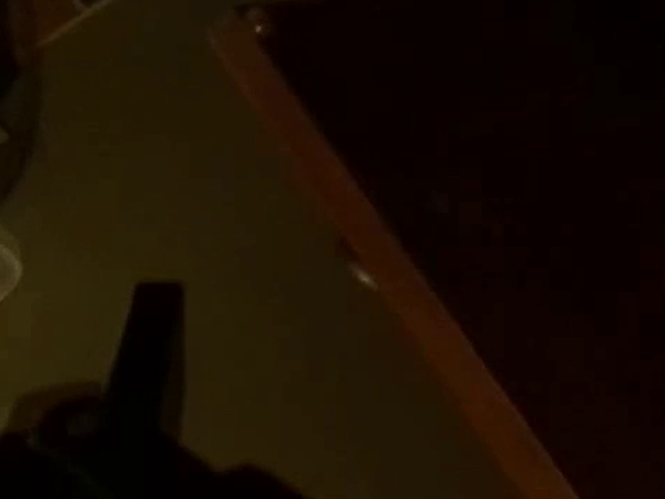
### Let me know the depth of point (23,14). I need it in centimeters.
about 78.6 cm

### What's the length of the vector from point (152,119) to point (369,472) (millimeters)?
about 307 mm

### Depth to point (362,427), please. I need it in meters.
about 0.748 m

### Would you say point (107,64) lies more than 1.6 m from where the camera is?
no

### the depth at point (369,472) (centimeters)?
about 74.5 cm

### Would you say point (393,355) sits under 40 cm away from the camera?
no

